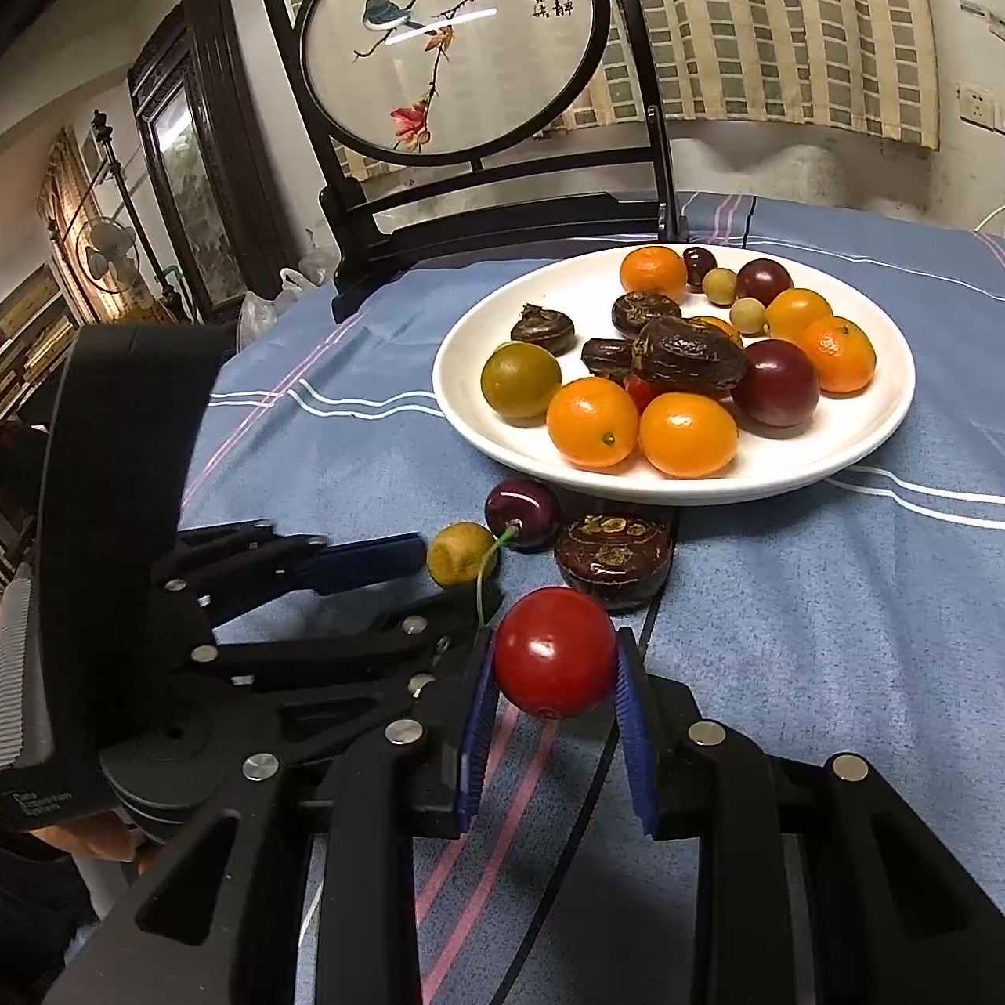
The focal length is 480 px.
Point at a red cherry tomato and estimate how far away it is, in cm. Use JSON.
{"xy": [554, 663], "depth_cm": 10.7}
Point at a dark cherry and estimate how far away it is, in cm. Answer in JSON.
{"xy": [524, 509], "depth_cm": 18.1}
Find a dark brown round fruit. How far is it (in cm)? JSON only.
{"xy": [616, 560], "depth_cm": 15.6}
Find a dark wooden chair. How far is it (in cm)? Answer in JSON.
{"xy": [491, 227], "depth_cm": 40.5}
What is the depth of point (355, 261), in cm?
44.9
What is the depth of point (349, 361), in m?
0.35
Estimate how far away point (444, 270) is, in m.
0.45
